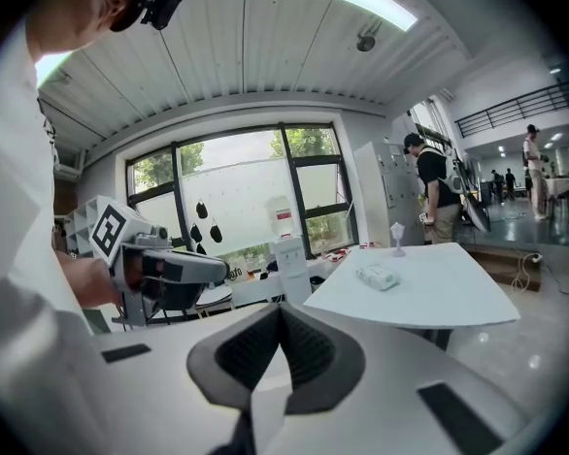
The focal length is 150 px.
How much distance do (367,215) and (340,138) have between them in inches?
54.53

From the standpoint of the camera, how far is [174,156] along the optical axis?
174.8 centimetres

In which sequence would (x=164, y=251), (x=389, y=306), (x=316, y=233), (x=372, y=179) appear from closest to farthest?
(x=164, y=251) → (x=389, y=306) → (x=372, y=179) → (x=316, y=233)

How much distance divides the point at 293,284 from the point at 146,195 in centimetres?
251.3

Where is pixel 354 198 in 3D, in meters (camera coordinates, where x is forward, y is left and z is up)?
(2.268, -1.156, 0.480)

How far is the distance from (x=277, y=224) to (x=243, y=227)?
2.279 ft

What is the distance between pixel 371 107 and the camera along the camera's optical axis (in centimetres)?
209.6

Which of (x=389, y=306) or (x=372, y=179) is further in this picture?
(x=372, y=179)

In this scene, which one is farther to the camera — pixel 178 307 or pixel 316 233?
pixel 316 233

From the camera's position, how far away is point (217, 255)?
1998 millimetres

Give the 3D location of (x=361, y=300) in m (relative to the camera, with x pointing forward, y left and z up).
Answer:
(0.461, -0.279, -0.260)

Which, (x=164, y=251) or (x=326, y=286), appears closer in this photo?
(x=164, y=251)

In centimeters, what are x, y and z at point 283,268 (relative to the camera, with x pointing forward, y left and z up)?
(158.4, 1.4, -45.2)

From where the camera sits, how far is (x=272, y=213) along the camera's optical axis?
1.615m

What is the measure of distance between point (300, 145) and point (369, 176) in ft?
3.896

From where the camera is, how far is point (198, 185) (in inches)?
76.08

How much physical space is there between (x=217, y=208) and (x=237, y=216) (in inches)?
12.40

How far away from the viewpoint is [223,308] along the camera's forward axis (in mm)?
1667

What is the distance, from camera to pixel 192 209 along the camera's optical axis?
75.56 inches

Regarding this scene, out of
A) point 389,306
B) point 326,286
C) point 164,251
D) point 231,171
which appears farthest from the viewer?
point 231,171

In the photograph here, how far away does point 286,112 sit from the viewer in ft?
6.058

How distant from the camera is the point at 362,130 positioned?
211.6cm

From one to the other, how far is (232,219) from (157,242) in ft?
6.428
